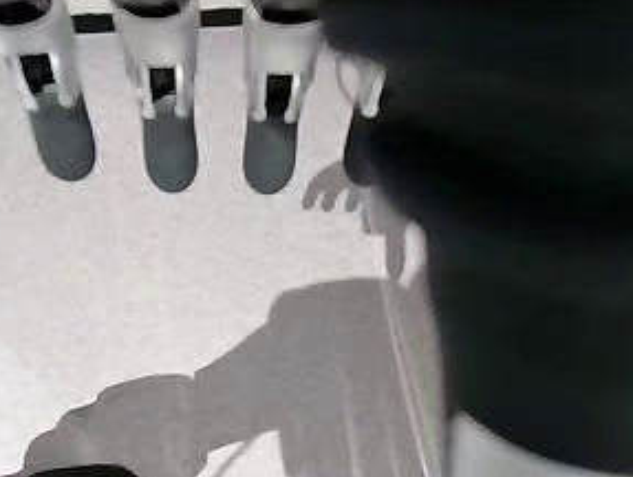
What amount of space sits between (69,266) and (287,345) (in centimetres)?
21.9

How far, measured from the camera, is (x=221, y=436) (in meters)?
0.597

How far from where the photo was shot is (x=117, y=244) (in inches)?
25.09

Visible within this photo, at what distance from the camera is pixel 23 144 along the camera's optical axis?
644 mm

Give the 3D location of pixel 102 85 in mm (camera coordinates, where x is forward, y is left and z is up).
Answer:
(691, 209, 144)

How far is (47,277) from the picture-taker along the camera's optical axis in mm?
605

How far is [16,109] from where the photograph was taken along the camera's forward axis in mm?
655

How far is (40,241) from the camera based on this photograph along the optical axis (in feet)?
2.020

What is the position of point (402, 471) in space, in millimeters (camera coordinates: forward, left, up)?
(638, -85, -221)

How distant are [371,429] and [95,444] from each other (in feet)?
0.865

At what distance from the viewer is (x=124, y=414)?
0.578 meters

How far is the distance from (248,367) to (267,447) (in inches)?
3.07

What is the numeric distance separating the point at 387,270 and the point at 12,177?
372mm

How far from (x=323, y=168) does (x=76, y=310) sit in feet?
0.946

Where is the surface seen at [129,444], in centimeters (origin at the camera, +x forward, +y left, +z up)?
(56.8, 16.6, -18.0)

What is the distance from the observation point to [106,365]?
59.0cm

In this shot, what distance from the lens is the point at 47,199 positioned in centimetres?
63.2
